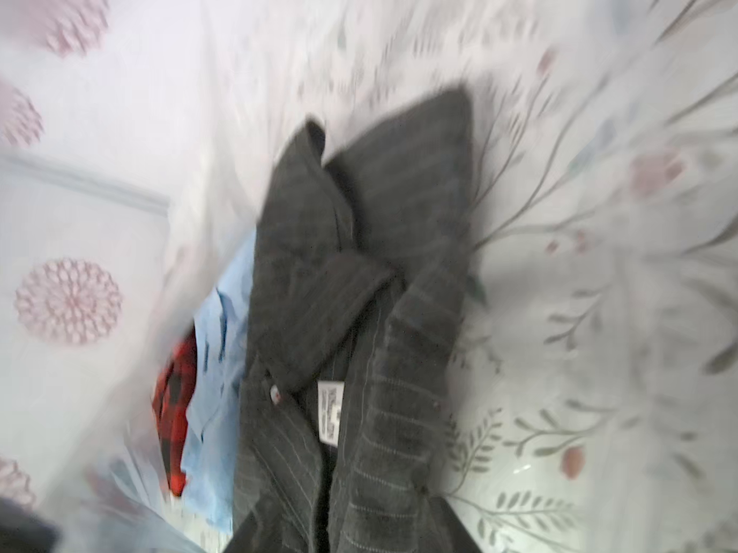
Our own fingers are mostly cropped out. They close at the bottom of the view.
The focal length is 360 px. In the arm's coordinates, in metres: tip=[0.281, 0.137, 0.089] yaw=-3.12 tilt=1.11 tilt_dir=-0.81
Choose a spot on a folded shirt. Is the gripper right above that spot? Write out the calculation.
Folded shirt: at (357, 334)
Where the gripper would land: (517, 487)
Gap right in the image ≈ -0.084 m
Gap up in the image ≈ 0.070 m
Image right, in the arm's axes = (cos(yaw), sin(yaw)) = (cos(-3.12), sin(-3.12)) = (-1.000, -0.022)
Image up, in the arm's axes = (-sin(yaw), cos(yaw)) = (0.022, -1.000)
Move = gap right × image right + gap up × image up = -0.084 × (-1.000, -0.022) + 0.070 × (0.022, -1.000) = (0.086, -0.068) m
Goal = tip + move = (0.281, 0.137) + (0.086, -0.068) = (0.367, 0.069) m
Distance to move = √(0.086² + (-0.068)²) = 0.110 m
Lined up (within 0.02 m)? 0.110 ≥ 0.02, so no
